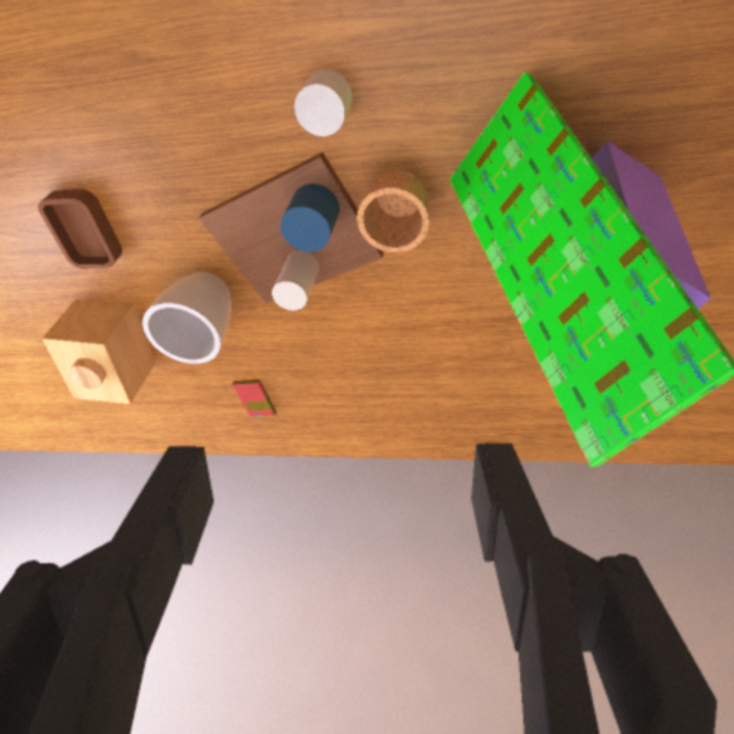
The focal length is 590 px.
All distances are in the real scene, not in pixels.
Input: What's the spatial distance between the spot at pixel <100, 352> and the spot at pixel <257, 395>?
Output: 17.4 centimeters
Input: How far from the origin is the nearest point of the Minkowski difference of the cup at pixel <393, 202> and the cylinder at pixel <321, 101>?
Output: 5.0 centimeters
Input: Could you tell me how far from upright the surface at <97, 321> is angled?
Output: 0 deg
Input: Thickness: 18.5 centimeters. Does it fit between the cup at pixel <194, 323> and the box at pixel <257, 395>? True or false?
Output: False
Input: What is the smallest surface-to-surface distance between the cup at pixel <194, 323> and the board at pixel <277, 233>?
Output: 2.6 centimeters
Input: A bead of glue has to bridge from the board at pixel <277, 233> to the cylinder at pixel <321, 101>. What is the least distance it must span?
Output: 2.7 centimeters
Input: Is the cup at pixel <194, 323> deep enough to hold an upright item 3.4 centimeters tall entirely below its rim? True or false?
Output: True
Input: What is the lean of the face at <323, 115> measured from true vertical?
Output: 90 deg
